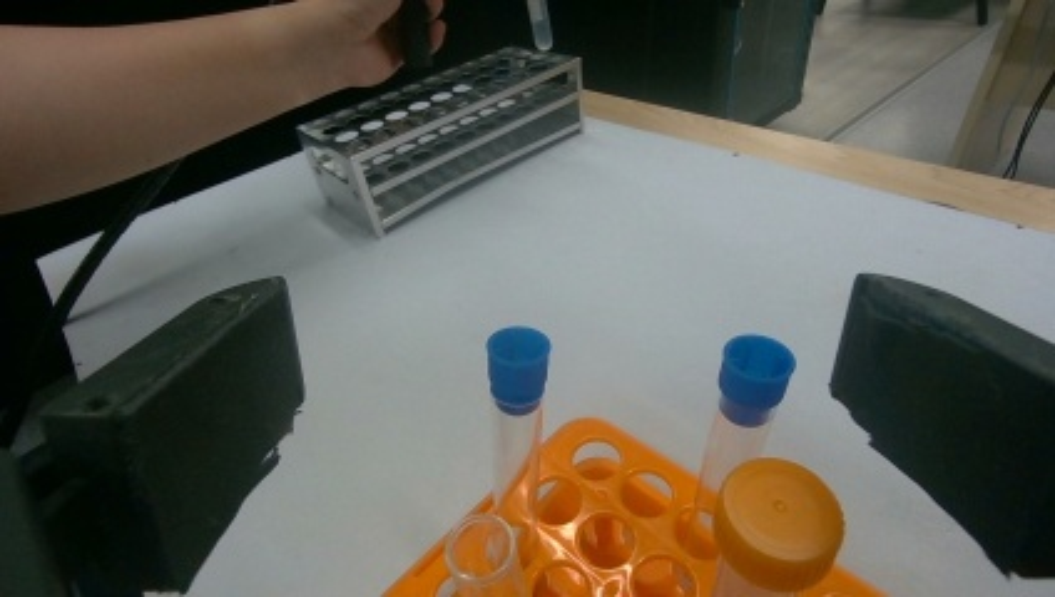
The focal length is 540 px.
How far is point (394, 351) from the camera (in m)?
0.33
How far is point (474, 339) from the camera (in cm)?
33.3
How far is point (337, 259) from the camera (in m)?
0.42
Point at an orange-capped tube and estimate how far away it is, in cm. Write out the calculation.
Location: (777, 513)
Edge pixels: (715, 527), (842, 527)
Span in pixels = 842 - 715 = 127 px
Physical span ≈ 2.1 cm
Depth = focal length · physical span / span in pixels = 540 · 2.1 / 127 = 8.9 cm
